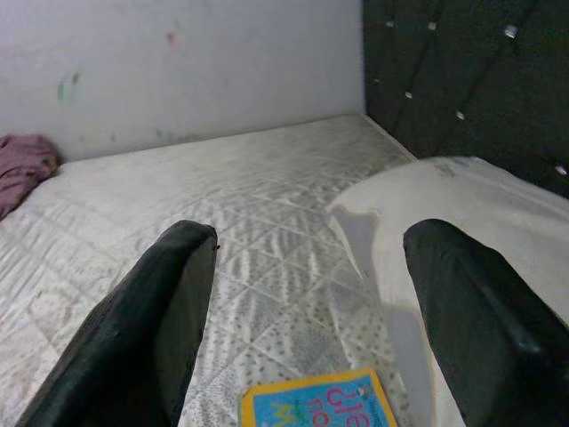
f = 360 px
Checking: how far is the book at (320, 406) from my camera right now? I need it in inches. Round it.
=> Around 19 in.
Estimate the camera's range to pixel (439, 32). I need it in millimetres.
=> 802 mm, roughly.
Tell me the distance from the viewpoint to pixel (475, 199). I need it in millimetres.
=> It's about 518 mm away.
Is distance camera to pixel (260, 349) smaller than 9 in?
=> Nope
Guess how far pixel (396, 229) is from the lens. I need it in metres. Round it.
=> It's about 0.54 m away.
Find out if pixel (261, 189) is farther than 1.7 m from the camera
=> Nope
